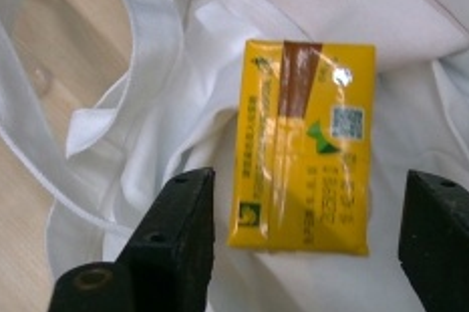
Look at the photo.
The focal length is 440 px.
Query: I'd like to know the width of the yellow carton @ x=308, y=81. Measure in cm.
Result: 3.8
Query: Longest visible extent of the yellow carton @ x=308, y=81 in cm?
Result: 6.1
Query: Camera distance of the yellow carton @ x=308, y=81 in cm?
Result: 13.0
